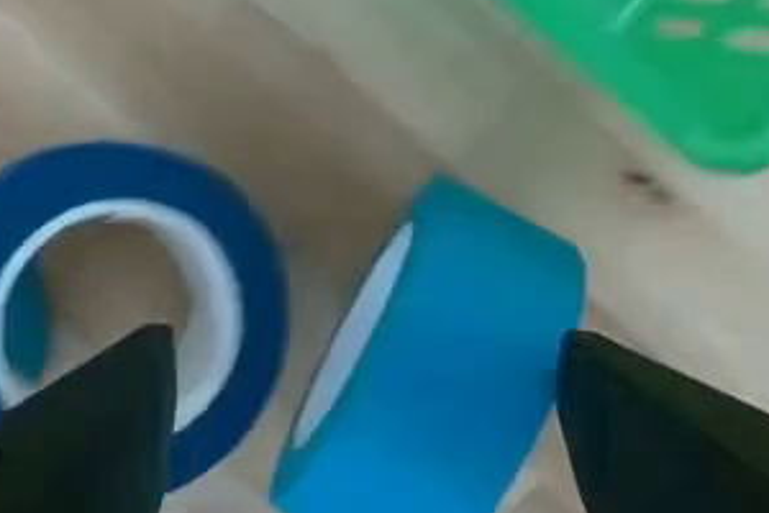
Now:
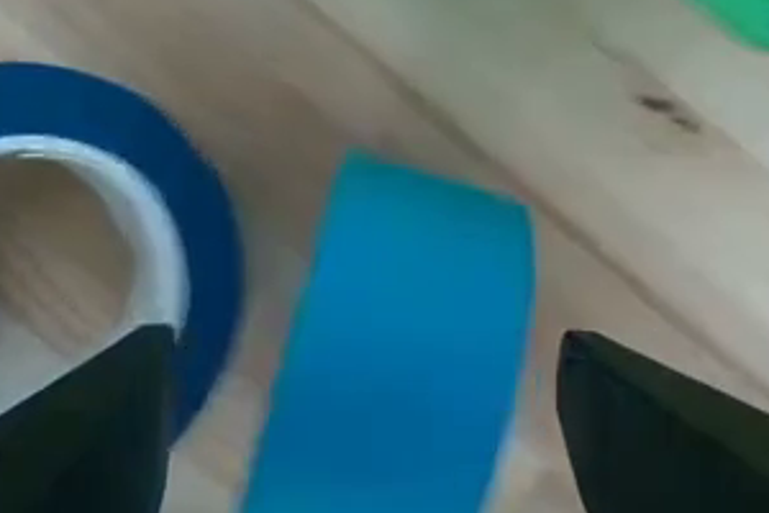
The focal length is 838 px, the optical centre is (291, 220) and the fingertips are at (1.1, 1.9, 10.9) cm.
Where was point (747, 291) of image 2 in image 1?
[715, 340]
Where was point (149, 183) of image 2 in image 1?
[214, 239]
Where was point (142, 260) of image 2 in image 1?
[202, 303]
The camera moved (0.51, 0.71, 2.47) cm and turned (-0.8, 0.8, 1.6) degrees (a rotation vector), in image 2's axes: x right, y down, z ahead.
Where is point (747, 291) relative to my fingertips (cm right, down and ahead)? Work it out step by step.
Match in image 1: (715, 340)
Lens distortion: small
With the camera's turn undone = (715, 340) rotated by (0.8, -0.8, -1.6) degrees = (703, 316)
Shift in x = 703 - 747 = -44 px
Pixels from centre = 703 - 291 = 412 px
Depth = (focal length * move right - pixels from centre * move ahead) / shift = (838 * 0.51 - 412 * 2.47) / (-44) = (427.38 - 1017.64) / (-44) = -590.26 / (-44) = 13.4 cm
Right of the camera = (x - centre x) * depth / focal length = (747 - 291) * 13.4 / 838 = 7.3 cm
Down from the camera = (y - centre y) * depth / focal length = (291 - 220) * 13.4 / 838 = 1.1 cm
From the fingertips = (right, down, depth) - fingertips = (7.3, 1.1, 13.4) - (1.1, 1.9, 10.9) = (6.2, -0.8, 2.5) cm
Would closing now pinch that exact spot? no
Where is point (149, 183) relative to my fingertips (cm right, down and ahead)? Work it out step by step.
Match in image 1: (214, 239)
Lens distortion: small
With the camera's turn undone = (214, 239) rotated by (0.8, -0.8, -1.6) degrees = (203, 230)
Shift in x = 203 - 149 = 54 px
Pixels from centre = 203 - 291 = -88 px
Depth = (focal length * move right - pixels from centre * move ahead) / shift = (838 * 0.51 - (-88) * 2.47) / 54 = (427.38 - (-217.36)) / 54 = 644.74 / 54 = 11.9 cm
Right of the camera = (x - centre x) * depth / focal length = (149 - 291) * 11.9 / 838 = -2.0 cm
Down from the camera = (y - centre y) * depth / focal length = (183 - 220) * 11.9 / 838 = -0.5 cm
From the fingertips = (right, down, depth) - fingertips = (-2.0, -0.5, 11.9) - (1.1, 1.9, 10.9) = (-3.1, -2.4, 1.0) cm
Would closing now pinch that exact spot? no
